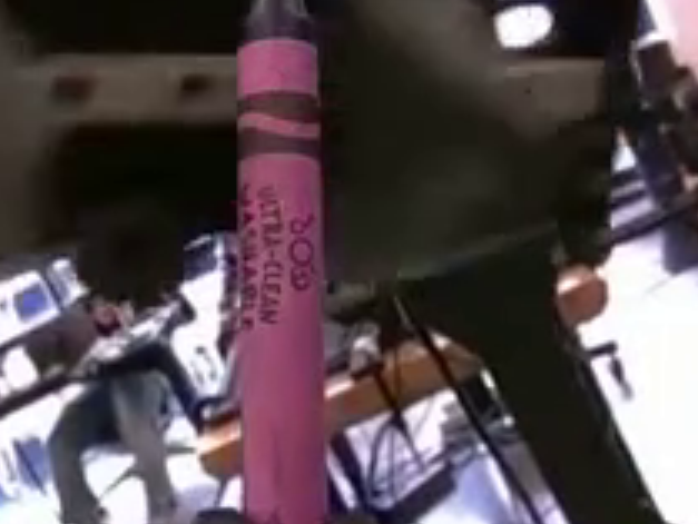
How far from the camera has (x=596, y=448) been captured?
1.826 ft

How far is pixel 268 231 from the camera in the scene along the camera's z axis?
102mm

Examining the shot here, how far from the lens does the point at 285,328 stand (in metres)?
0.100

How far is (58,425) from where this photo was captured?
3840 mm

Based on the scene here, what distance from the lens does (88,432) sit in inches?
152.24

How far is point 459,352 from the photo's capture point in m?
0.562
